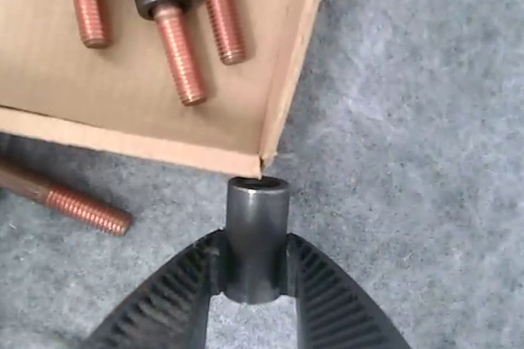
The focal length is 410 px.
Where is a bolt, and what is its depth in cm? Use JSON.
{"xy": [94, 30], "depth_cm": 14.1}
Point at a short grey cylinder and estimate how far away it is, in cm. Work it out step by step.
Pixel: (258, 203)
Edges: (252, 303), (259, 180)
Size in pixels = √((259 − 252)² + (303 − 180)²) = 123 px
True size ≈ 3.6 cm
Depth = focal length × true size / size in pixels = 410 × 3.6 / 123 = 12.0 cm
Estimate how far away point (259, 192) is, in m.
0.114
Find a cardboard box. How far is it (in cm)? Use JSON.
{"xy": [56, 90], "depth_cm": 14.9}
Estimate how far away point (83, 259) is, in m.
0.154
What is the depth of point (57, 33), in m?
0.149
